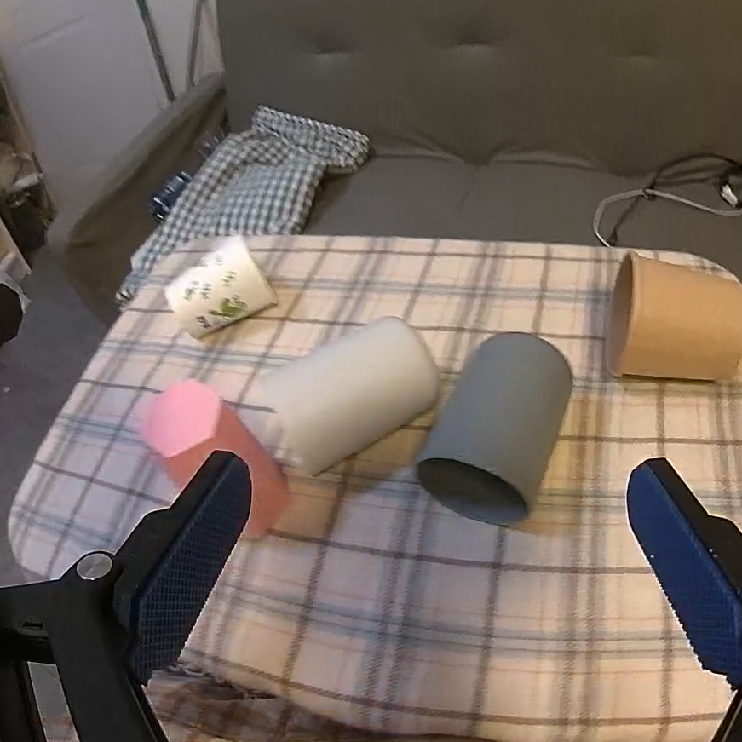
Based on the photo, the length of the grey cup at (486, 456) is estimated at 0.12 meters.
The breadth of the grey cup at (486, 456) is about 0.07 meters.
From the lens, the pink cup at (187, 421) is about 0.25 meters away.
